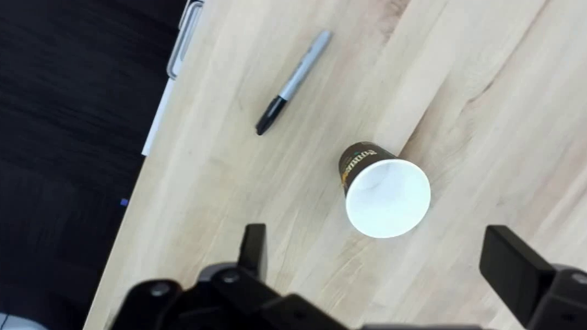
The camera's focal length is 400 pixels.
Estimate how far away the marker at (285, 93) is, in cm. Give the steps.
Real span ≈ 13.7 cm
Edge pixels: (257, 134), (329, 31)
Span in pixels = √((329 − 257)² + (134 − 31)²) = 126 px
Depth = focal length × real span ÷ span in pixels = 400 × 13.7 ÷ 126 = 43.5 cm
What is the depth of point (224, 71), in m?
0.44
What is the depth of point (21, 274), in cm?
150.5
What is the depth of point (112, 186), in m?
1.41
